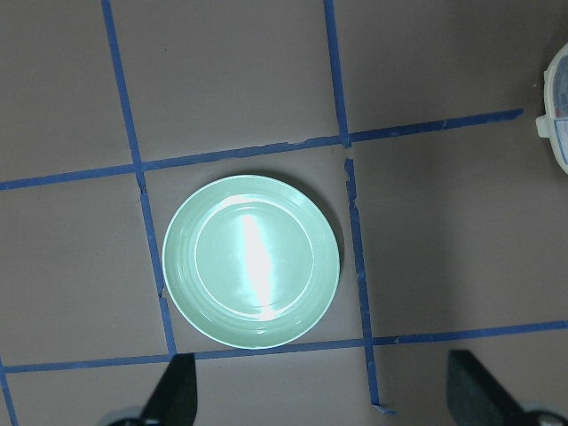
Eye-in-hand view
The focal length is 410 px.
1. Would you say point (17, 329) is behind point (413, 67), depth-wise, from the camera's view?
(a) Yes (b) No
a
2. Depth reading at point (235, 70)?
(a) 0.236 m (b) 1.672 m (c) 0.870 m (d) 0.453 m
d
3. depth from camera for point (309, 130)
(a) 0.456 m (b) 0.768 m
a
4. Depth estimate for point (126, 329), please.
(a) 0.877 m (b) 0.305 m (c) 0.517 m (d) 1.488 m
c
